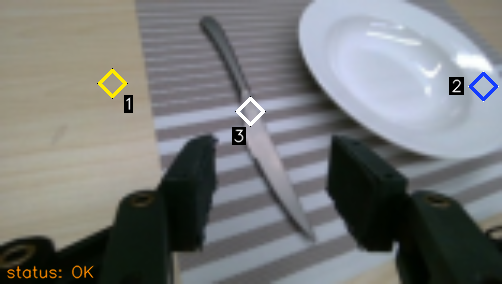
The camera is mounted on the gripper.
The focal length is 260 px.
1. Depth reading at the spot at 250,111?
I'd estimate 21.9 centimeters.
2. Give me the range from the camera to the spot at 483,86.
25.2 centimeters.
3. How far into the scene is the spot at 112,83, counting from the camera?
Somewhere near 21.0 centimeters.
